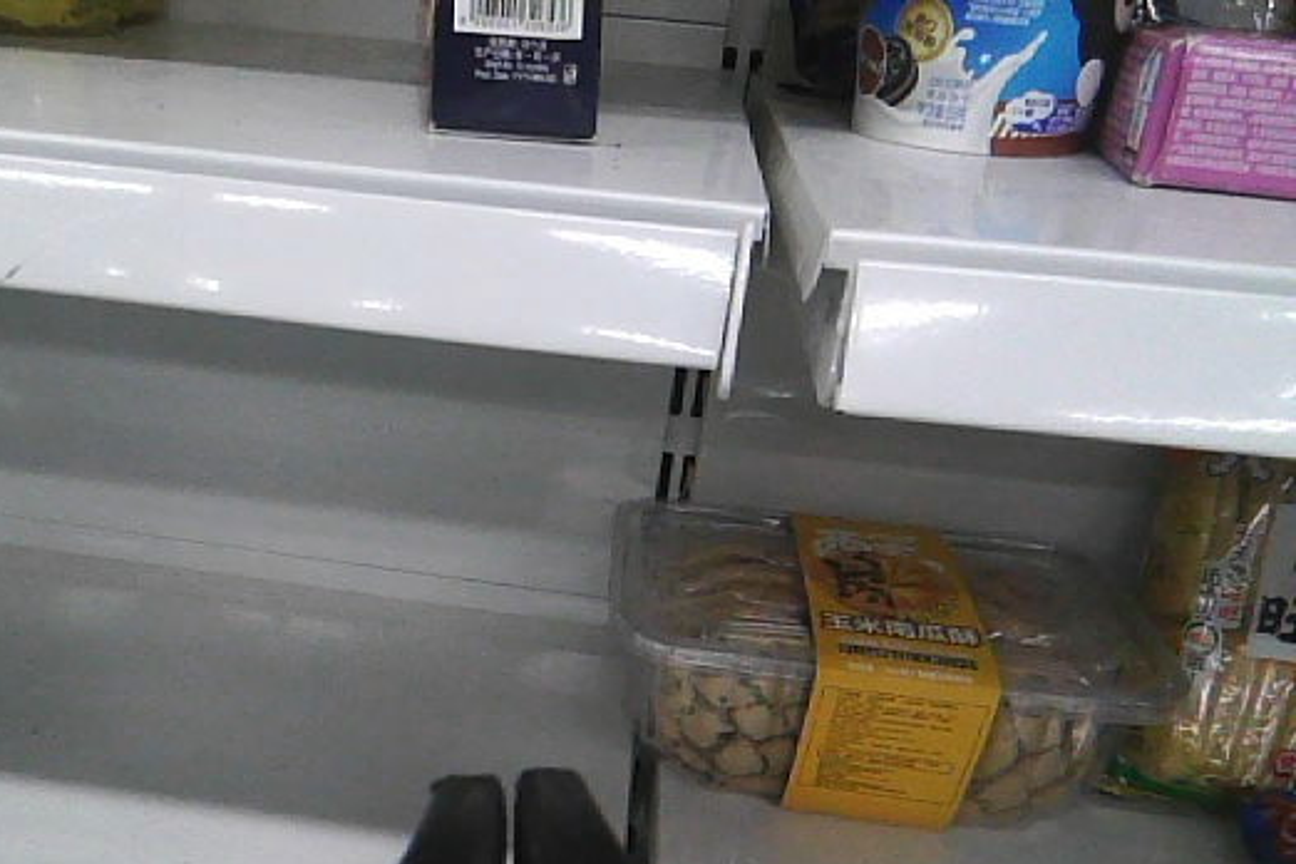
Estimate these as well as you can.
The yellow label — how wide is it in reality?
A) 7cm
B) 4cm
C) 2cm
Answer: A
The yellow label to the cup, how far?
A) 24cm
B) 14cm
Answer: A
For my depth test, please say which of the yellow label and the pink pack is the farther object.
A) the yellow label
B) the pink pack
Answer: A
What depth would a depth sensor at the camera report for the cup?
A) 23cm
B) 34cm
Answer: B
